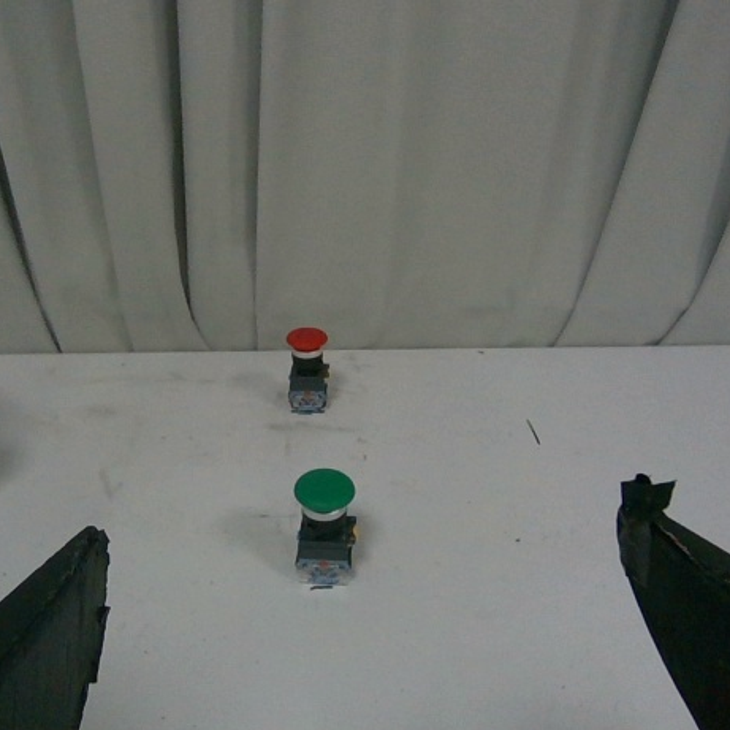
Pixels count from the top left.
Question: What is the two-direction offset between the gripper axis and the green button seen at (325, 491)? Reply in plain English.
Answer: Shift 1.4 centimeters right and 18.2 centimeters down.

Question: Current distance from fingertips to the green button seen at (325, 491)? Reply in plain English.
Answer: My estimate: 29.4 centimeters.

